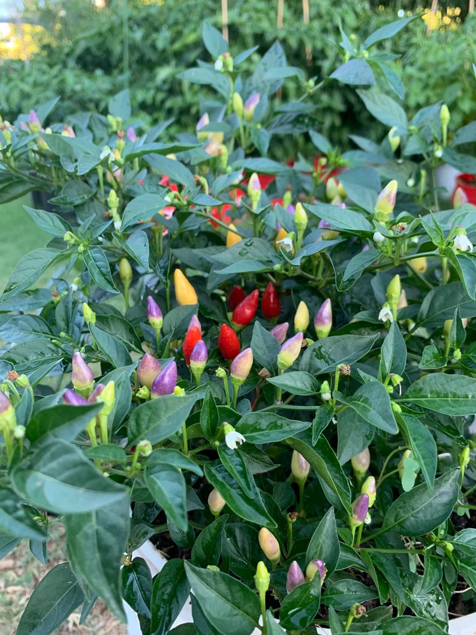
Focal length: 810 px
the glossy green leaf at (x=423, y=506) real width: 2.4 cm.
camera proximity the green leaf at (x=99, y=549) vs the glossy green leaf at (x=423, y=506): The green leaf.
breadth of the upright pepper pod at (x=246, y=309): 1.2 cm.
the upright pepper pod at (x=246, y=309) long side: 2.6 cm.
